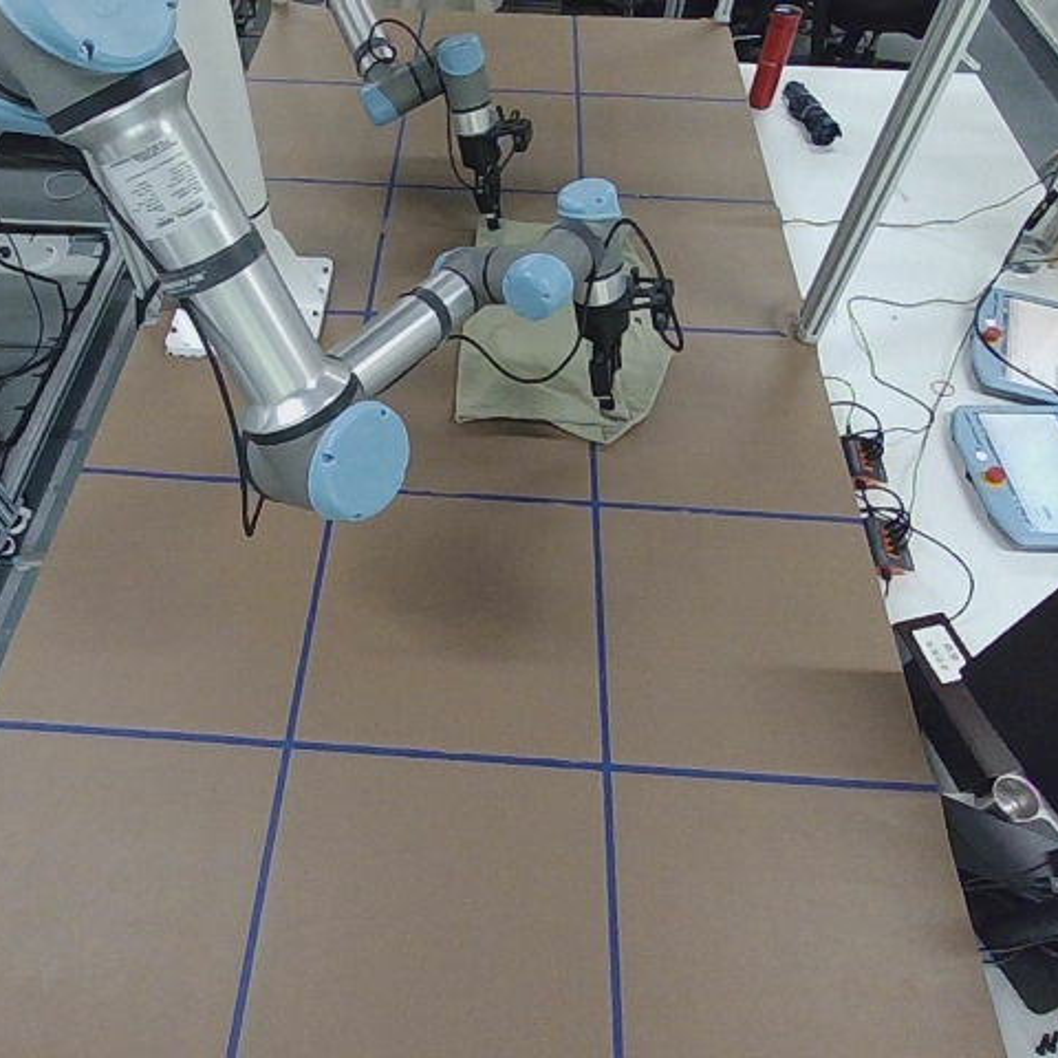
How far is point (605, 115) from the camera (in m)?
1.88
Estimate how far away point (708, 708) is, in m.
1.05
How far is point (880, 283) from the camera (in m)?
1.70
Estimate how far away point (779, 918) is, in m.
0.91
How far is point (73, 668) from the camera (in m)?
1.08
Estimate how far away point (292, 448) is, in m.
0.75
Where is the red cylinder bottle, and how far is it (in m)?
(781, 36), 1.952 m
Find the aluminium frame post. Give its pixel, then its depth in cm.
(951, 38), 102.0 cm
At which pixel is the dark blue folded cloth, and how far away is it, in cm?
(812, 113), 202.6 cm
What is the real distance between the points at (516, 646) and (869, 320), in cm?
108.6
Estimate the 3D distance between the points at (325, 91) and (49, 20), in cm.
158.4
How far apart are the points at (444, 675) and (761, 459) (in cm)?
62.6
